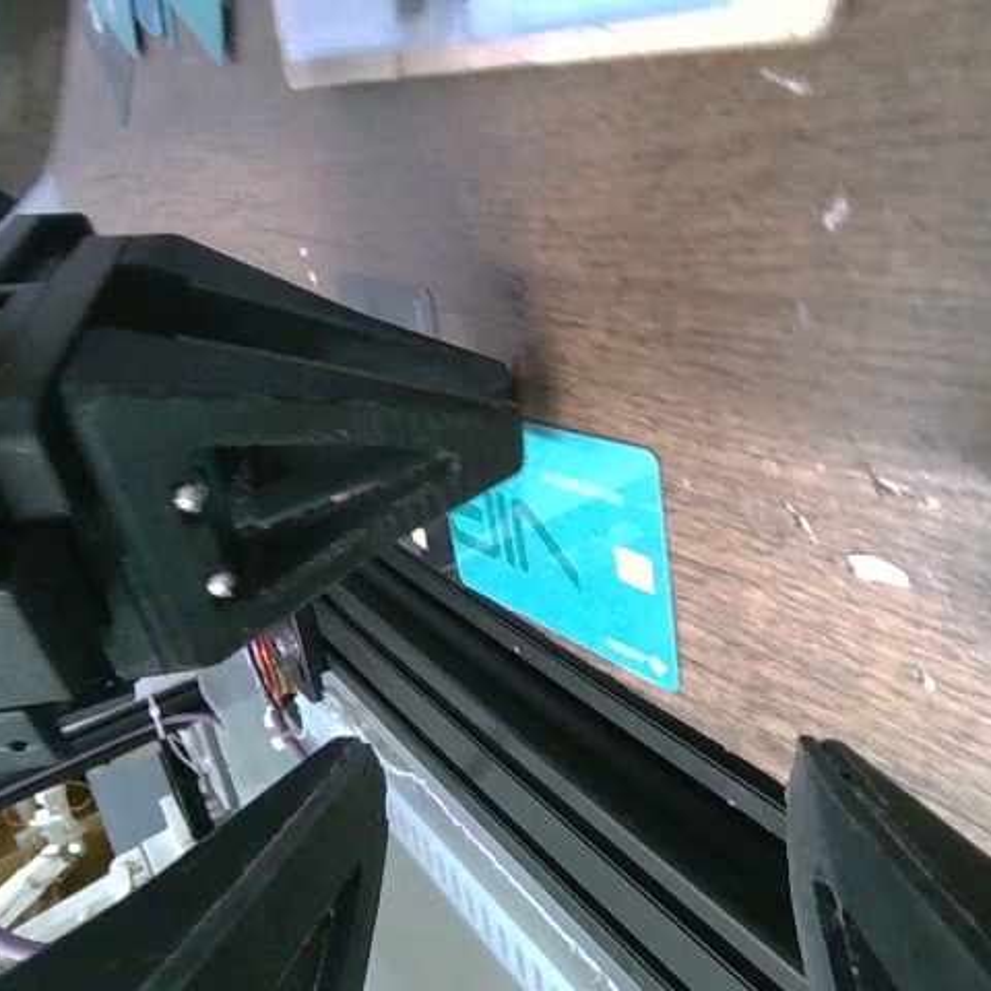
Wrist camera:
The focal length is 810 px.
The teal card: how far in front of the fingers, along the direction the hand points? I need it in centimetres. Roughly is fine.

9 cm.

